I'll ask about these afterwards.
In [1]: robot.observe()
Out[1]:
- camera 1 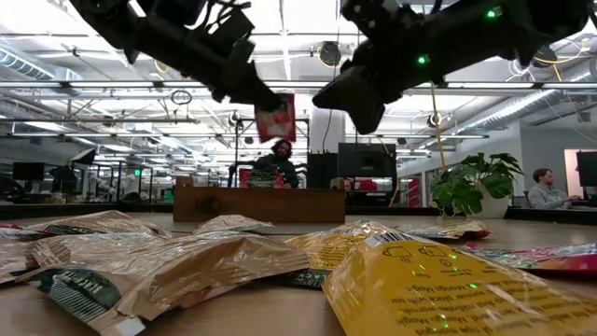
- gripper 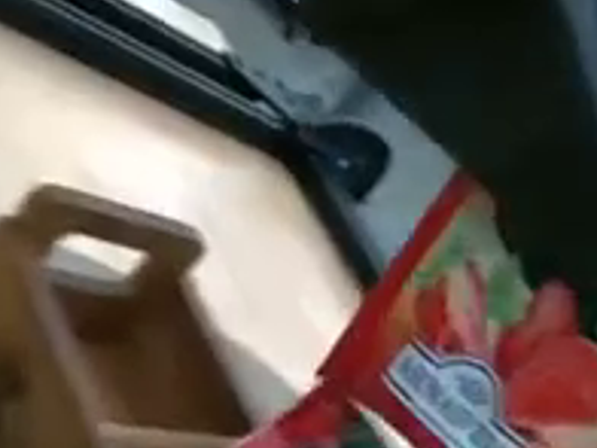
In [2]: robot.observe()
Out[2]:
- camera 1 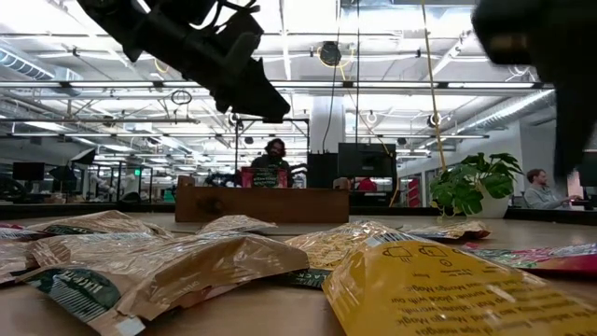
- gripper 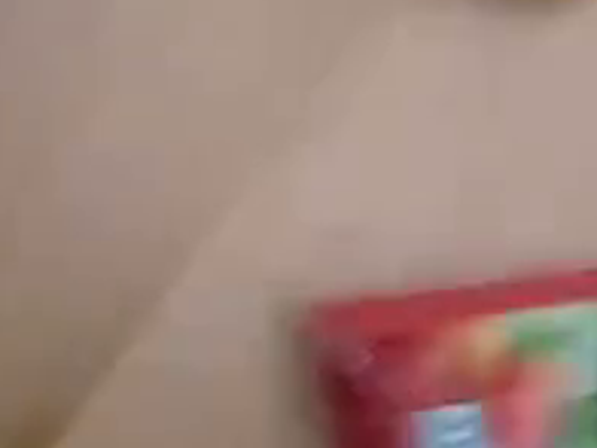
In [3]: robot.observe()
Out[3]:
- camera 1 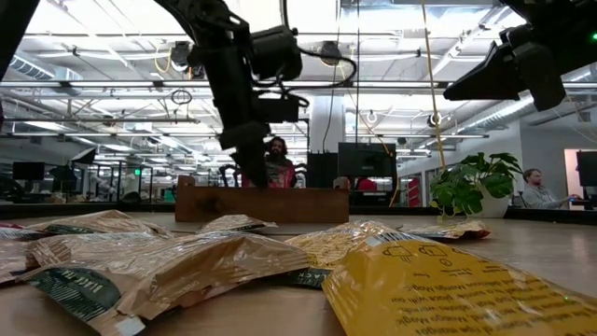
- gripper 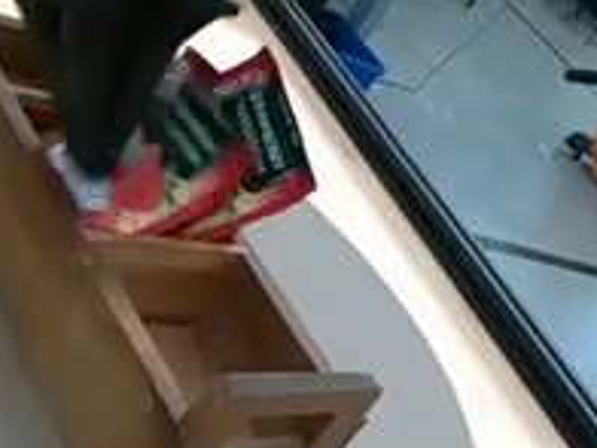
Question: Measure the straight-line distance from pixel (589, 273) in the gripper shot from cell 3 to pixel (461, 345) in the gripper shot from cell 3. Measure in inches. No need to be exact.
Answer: Roughly 115 inches.

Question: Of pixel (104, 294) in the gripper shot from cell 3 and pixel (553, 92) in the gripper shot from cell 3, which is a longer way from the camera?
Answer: Pixel (553, 92) in the gripper shot from cell 3 is further.

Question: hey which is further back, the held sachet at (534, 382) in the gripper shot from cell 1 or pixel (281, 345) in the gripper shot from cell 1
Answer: My answer is pixel (281, 345) in the gripper shot from cell 1.

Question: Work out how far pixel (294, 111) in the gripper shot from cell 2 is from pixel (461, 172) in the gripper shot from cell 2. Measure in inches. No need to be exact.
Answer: I get 1 inch.

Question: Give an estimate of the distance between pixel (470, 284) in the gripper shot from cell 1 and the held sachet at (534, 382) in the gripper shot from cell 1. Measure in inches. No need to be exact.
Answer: It comes to 1 inch.

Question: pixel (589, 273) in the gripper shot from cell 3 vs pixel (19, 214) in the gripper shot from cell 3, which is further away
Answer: pixel (589, 273) in the gripper shot from cell 3

